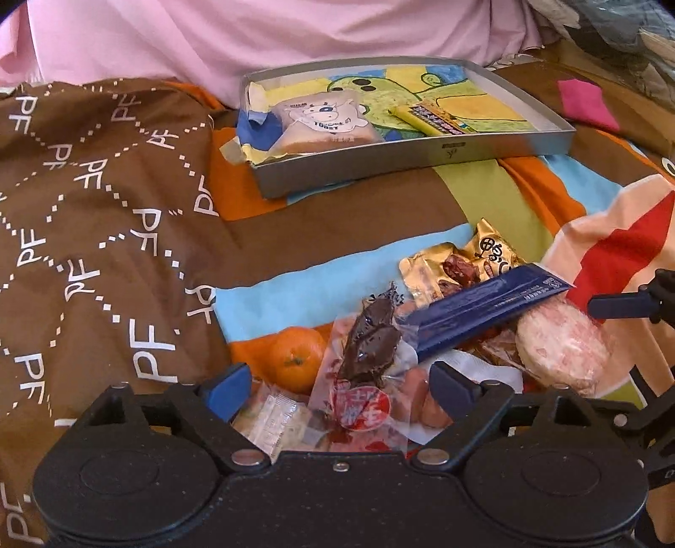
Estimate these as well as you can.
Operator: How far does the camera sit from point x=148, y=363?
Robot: The distance from the camera to point x=148, y=363 is 14 centimetres.
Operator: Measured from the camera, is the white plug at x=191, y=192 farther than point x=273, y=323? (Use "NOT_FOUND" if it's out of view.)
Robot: NOT_FOUND
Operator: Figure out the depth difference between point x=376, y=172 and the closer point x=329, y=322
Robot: The extra depth of point x=376, y=172 over point x=329, y=322 is 6 centimetres.
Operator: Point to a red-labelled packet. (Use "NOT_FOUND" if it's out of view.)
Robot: x=361, y=405
